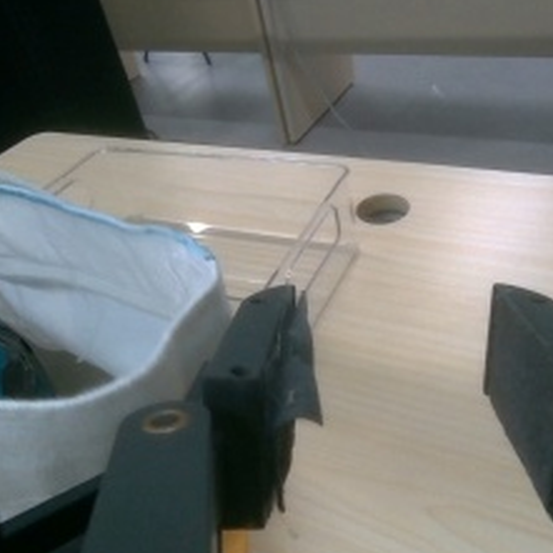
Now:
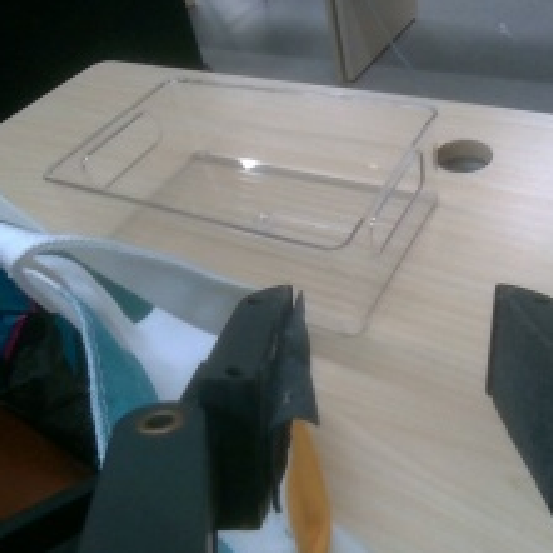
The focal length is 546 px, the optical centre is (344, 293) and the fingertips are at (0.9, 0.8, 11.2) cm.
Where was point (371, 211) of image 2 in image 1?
[286, 263]
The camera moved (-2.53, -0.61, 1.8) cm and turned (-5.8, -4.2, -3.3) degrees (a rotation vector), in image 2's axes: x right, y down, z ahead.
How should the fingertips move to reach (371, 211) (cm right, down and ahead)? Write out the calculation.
Same point in image 1: (286, 263)
Lens distortion: small
With the camera's turn undone = (286, 263) rotated by (5.8, 4.2, 3.3) degrees = (329, 205)
Shift in x = 329 - 371 = -42 px
Pixels from centre = 329 - 344 = -15 px
Depth = (focal length * move right - pixels from centre * move ahead) / shift = (546 * (-2.53) - (-15) * 1.8) / (-42) = (-1381.38 - (-27)) / (-42) = -1354.38 / (-42) = 32.2 cm
Right of the camera = (x - centre x) * depth / focal length = (371 - 344) * 32.2 / 546 = 1.6 cm
Down from the camera = (y - centre y) * depth / focal length = (211 - 293) * 32.2 / 546 = -4.8 cm
From the fingertips = (right, down, depth) - fingertips = (1.6, -4.8, 32.2) - (0.9, 0.8, 11.2) = (0.7, -5.6, 21.0) cm
Would closing now pinch that exact spot? no
